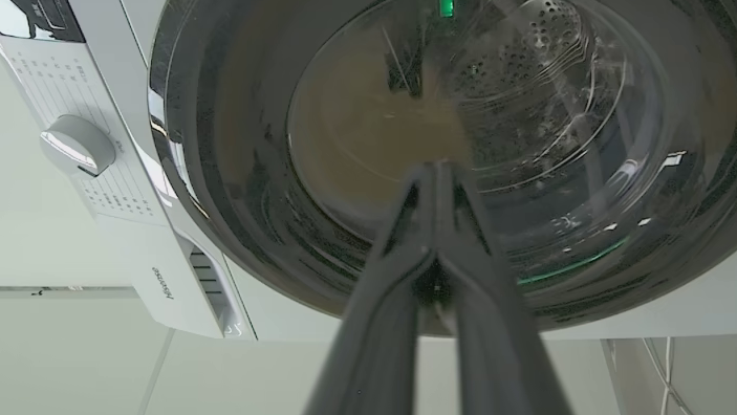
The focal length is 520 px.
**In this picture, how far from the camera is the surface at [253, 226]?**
17.8in.

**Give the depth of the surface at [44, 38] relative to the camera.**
16.2in.

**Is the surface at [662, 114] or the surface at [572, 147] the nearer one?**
The surface at [662, 114].

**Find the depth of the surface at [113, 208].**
20.9in.

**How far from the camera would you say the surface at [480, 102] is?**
17.3in.

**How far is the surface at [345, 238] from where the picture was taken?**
19.5in.

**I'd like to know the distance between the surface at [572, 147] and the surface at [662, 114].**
3.9in.

